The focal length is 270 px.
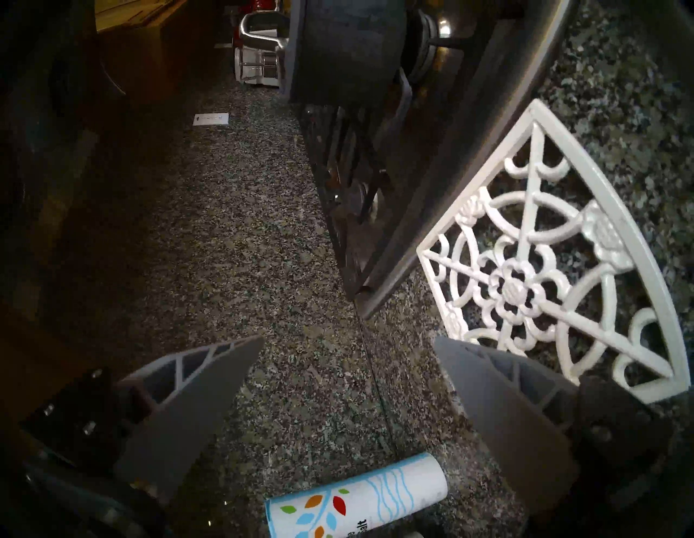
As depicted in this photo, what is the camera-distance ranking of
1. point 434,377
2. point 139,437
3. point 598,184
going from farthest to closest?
point 434,377
point 598,184
point 139,437

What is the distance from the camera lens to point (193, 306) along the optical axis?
0.477 m

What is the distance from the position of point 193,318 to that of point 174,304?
49 millimetres

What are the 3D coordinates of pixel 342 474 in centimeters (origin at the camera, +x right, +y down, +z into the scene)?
(-0.6, 32.6, 38.4)

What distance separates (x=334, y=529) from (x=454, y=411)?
0.184 meters

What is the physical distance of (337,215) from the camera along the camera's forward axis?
0.494m

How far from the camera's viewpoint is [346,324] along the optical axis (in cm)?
52.4

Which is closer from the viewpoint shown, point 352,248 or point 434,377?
point 434,377

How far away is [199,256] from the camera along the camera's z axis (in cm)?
53.4

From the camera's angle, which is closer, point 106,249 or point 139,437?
point 139,437

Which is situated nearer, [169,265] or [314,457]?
[314,457]

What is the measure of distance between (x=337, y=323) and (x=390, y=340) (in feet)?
0.481

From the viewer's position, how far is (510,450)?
64 millimetres

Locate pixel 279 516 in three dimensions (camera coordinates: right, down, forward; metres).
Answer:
(-0.071, 0.264, 0.237)

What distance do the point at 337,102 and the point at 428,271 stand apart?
7.79 inches

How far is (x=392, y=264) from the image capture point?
0.355 metres

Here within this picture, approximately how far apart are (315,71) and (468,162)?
0.507 ft

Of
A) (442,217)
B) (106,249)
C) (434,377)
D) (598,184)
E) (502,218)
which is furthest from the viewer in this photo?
(106,249)

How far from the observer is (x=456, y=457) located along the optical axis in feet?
0.866

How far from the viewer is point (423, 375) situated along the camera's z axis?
32.2cm

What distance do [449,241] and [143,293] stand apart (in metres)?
0.545

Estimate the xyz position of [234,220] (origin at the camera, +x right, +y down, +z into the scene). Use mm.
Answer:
(-260, -116, 600)

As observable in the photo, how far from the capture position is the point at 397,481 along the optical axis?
278 millimetres
